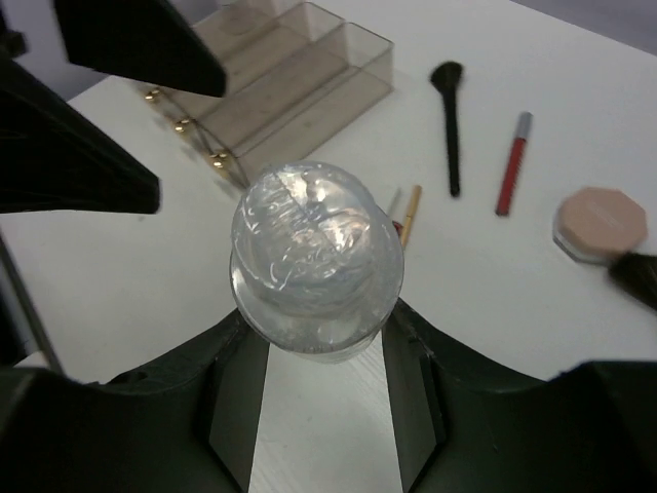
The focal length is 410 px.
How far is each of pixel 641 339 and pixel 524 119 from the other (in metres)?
0.250

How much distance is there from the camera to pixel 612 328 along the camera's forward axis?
324 millimetres

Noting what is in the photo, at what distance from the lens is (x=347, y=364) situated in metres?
0.342

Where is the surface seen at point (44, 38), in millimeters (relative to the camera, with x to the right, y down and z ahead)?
(-386, -284, 550)

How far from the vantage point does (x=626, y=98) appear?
444 mm

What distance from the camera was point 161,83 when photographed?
0.191 metres

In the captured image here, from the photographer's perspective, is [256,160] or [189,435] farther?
[256,160]

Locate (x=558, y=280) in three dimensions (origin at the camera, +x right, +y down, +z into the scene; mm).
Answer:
(205, 31, 351)

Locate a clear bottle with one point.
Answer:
[313,263]

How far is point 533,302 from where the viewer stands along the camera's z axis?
345 millimetres

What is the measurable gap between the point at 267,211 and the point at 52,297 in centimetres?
44.0

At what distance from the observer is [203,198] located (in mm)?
463

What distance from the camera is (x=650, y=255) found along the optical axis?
325 millimetres

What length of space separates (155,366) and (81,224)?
468 mm

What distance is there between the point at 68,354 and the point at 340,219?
1.333ft

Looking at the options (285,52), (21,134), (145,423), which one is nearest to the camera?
(145,423)

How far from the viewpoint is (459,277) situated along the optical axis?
1.203 feet
